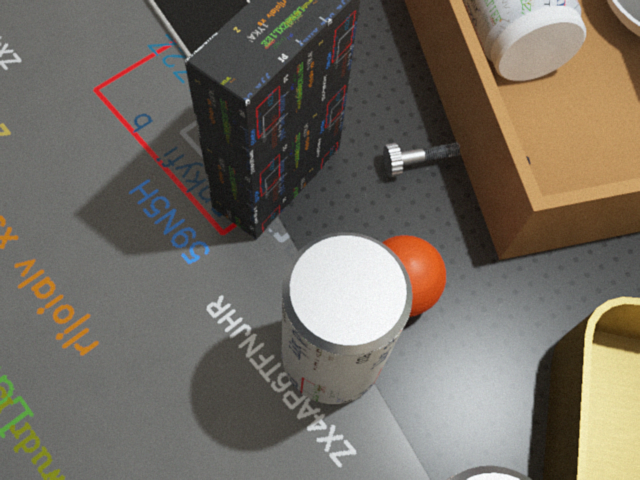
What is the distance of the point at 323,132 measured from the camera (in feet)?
1.557

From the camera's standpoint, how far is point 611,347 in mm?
472

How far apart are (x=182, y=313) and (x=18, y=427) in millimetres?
120

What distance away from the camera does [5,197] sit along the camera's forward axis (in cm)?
50.0

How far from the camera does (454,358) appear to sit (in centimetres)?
46.6

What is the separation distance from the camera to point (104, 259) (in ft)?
1.587

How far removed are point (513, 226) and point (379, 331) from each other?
164 mm

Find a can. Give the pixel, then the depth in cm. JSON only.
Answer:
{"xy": [342, 315], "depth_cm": 34.6}

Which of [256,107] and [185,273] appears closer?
[256,107]

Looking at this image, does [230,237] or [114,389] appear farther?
[230,237]

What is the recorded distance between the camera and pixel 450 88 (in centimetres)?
52.9

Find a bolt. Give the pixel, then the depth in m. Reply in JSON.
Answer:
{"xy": [414, 156], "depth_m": 0.511}

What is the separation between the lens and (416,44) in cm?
57.6

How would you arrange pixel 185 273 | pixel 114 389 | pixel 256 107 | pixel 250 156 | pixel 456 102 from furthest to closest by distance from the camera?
pixel 456 102
pixel 185 273
pixel 114 389
pixel 250 156
pixel 256 107

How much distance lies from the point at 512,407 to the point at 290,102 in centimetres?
23.9

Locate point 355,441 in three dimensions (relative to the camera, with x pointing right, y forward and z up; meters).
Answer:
(0.022, 0.441, -0.126)

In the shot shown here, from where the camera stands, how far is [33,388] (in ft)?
1.459

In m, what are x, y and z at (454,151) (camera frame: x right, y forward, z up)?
(0.098, 0.516, 0.065)

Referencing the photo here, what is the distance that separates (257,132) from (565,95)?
0.962ft
